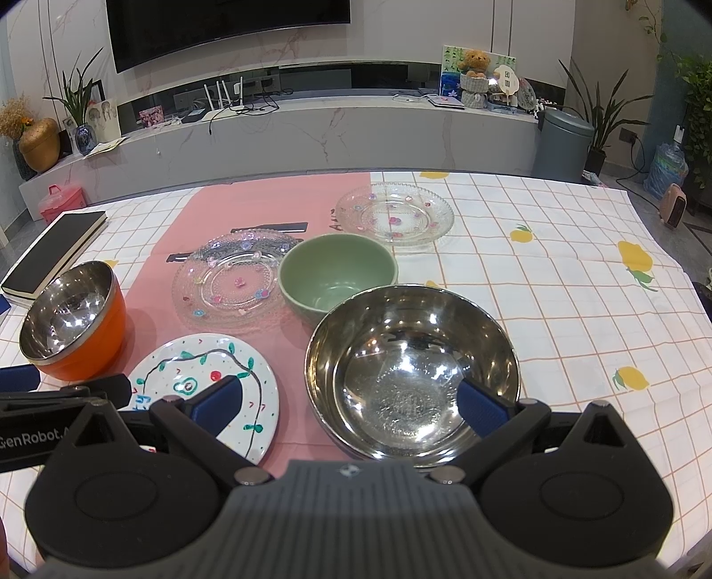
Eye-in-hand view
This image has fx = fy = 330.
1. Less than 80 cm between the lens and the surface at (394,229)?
yes
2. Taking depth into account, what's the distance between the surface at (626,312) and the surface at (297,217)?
roughly 44.2 cm
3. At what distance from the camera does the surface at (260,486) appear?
roughly 5.2 cm
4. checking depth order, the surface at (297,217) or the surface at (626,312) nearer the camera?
the surface at (626,312)
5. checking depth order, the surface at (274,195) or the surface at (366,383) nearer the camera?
the surface at (366,383)
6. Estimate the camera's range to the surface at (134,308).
roughly 32.4 cm
